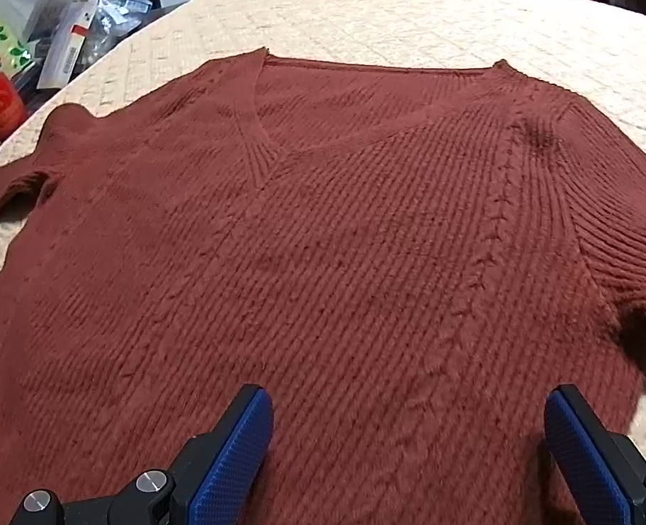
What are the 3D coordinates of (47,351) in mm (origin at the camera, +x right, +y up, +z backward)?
(-131, -39, -170)

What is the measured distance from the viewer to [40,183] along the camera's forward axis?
10.38 inches

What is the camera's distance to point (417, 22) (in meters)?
0.355

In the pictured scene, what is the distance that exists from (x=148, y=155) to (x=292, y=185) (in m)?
0.117

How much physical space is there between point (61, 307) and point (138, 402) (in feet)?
0.258

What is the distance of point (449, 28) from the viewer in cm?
33.7

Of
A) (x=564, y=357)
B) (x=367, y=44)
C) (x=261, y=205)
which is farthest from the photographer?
(x=367, y=44)

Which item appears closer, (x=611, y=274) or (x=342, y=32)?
(x=611, y=274)

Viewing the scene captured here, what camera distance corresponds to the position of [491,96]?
229 mm

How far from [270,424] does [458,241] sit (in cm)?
9.8

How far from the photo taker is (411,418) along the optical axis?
123 mm

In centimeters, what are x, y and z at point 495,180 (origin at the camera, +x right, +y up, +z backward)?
(7.6, 3.8, -18.1)

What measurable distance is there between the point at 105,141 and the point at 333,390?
0.862ft

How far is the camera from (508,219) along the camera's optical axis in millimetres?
162

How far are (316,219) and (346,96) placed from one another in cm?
11.3

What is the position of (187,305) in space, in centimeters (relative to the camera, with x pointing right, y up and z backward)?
(-5.6, -1.7, -17.2)

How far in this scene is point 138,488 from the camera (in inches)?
2.85

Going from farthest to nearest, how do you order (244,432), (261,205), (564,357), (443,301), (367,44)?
(367,44) → (261,205) → (443,301) → (564,357) → (244,432)

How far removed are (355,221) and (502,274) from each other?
0.065 metres

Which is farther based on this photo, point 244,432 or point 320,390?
point 320,390

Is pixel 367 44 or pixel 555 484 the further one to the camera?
pixel 367 44

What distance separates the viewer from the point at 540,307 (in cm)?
13.3

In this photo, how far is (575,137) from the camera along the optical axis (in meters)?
0.190
